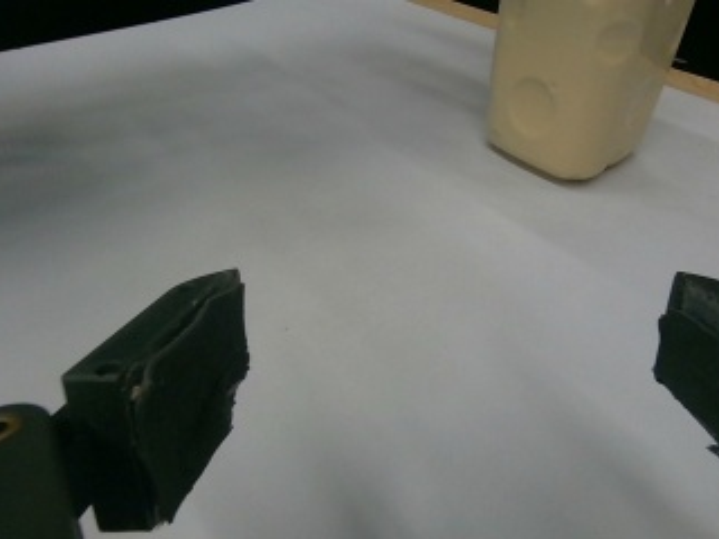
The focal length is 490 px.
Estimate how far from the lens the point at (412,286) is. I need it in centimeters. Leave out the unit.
22.9
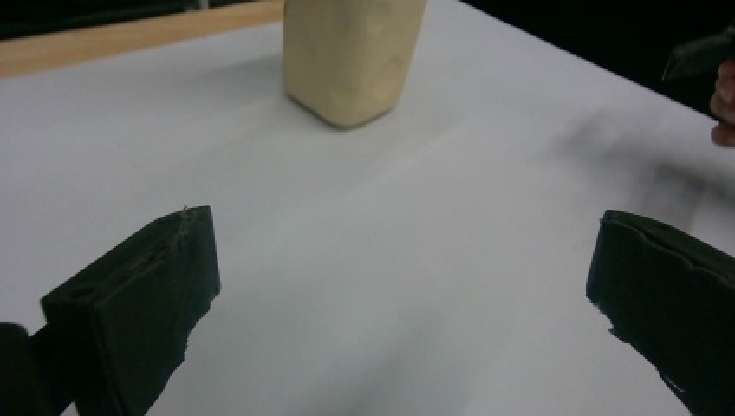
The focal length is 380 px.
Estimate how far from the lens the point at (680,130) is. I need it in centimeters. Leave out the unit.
41.7
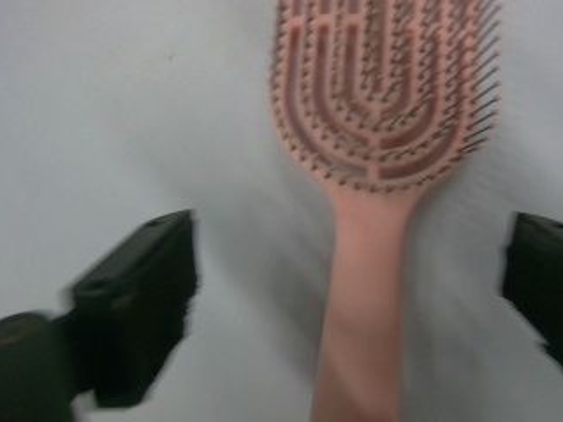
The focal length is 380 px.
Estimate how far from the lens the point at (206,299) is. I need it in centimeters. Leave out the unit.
13.6
